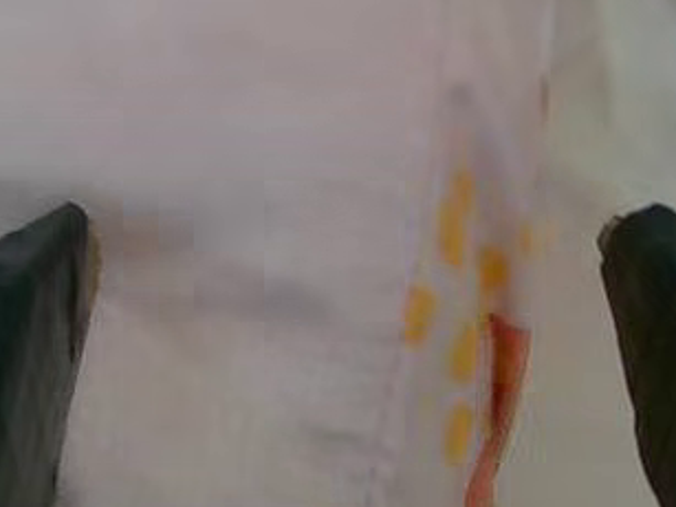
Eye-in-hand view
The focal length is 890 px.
Comparing point (646, 322) with point (364, 131), the nearer to the camera is point (646, 322).
From where the picture was taken, point (117, 435) is about 10.3 cm away.
The distance from point (27, 42) to point (390, 109) is 5.2 cm.
Point (421, 356) lies at roughly 11.9 cm from the camera.
The camera is separated from point (390, 109) by 13.0 cm.
Point (117, 435) and point (646, 322) are 5.9 cm apart.
The estimated depth of point (432, 320) from the camera is 12.3 cm.
